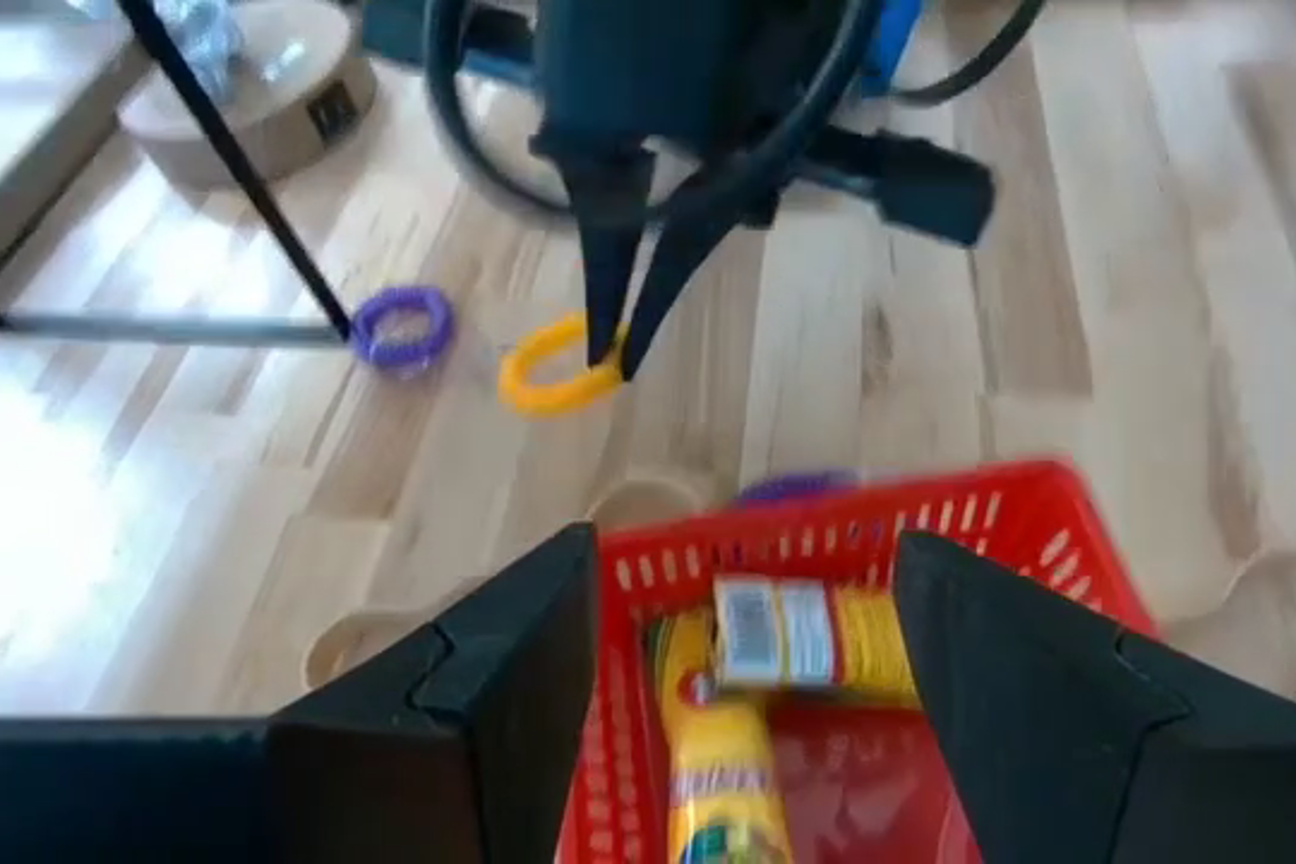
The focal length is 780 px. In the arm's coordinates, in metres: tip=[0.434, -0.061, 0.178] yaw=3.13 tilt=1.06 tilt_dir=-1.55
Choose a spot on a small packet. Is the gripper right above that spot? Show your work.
Small packet: pixel (810, 637)
Going straight down, the gripper lands at: (746, 804)
Gap right in the picture ≈ 0.021 m
Gap up in the picture ≈ 0.043 m
Picture right, in the arm's axes = (cos(yaw), sin(yaw)) = (cos(3.13), sin(3.13)) = (-1.000, 0.012)
Picture up, in the arm's axes = (-sin(yaw), cos(yaw)) = (-0.012, -1.000)
Move = gap right × picture right + gap up × picture up = 0.021 × (-1.000, 0.012) + 0.043 × (-0.012, -1.000) = (-0.022, -0.043) m
Target = tip + move = (0.434, -0.061) + (-0.022, -0.043) = (0.412, -0.104) m
Distance to move = √((-0.022)² + (-0.043)²) = 0.048 m
Lined up (within 0.02 m)? 0.048 ≥ 0.02, so no
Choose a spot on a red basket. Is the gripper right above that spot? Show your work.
Red basket: pixel (858, 757)
Going straight down, the gripper lands at: (746, 804)
Gap right in the picture ≈ 0.036 m
Gap up in the picture ≈ 0.022 m
Picture right, in the arm's axes = (cos(yaw), sin(yaw)) = (cos(3.13), sin(3.13)) = (-1.000, 0.012)
Picture up, in the arm's axes = (-sin(yaw), cos(yaw)) = (-0.012, -1.000)
Move = gap right × picture right + gap up × picture up = 0.036 × (-1.000, 0.012) + 0.022 × (-0.012, -1.000) = (-0.036, -0.022) m
Target = tip + move = (0.434, -0.061) + (-0.036, -0.022) = (0.398, -0.083) m
Distance to move = √((-0.036)² + (-0.022)²) = 0.042 m
Lined up (within 0.02 m)? 0.042 ≥ 0.02, so no
